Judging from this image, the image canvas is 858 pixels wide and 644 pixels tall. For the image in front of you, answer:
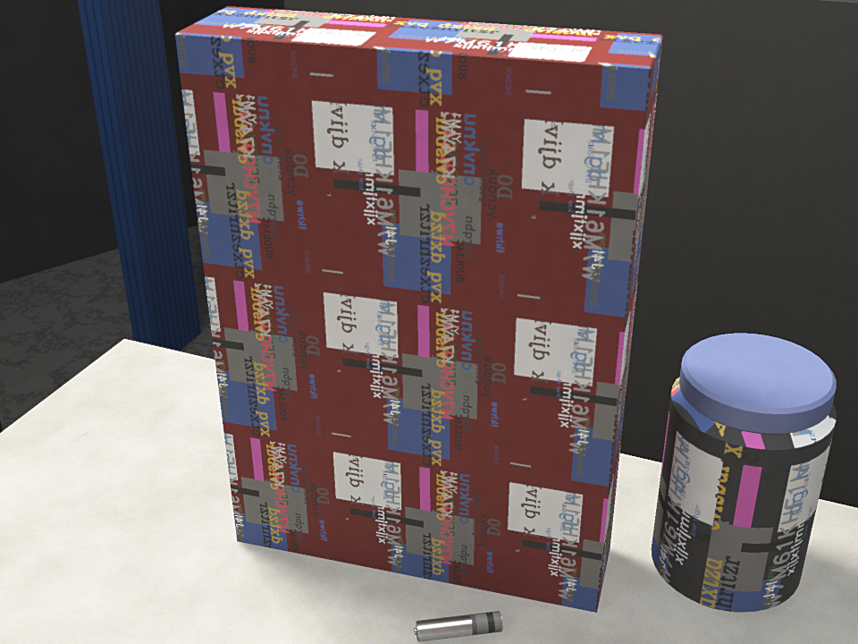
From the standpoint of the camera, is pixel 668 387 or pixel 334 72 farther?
pixel 668 387

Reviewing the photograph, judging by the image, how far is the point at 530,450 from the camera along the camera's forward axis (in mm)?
520

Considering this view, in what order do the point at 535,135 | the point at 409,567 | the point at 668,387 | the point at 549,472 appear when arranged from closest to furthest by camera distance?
the point at 535,135
the point at 549,472
the point at 409,567
the point at 668,387

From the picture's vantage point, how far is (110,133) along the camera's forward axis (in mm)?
1958

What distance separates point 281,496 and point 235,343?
3.80 inches

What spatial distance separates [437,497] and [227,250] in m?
0.17

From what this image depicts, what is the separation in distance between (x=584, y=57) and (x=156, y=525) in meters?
0.37

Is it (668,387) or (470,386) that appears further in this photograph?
(668,387)

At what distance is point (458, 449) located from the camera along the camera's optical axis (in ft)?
1.75

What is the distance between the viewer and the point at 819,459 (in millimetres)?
515

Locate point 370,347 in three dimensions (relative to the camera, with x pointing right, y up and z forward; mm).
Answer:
(-29, -12, 517)

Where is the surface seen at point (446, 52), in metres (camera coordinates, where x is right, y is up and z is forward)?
(0.007, 0.111, 0.436)

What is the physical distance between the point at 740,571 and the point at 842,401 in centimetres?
44.5

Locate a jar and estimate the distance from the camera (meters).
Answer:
(743,470), 0.509 meters

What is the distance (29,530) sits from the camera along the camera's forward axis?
2.030 feet

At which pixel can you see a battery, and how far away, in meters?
(458,626), 0.539 meters

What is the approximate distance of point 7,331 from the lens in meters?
2.34

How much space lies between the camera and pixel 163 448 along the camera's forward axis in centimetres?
68.9

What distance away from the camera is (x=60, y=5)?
2.38 metres
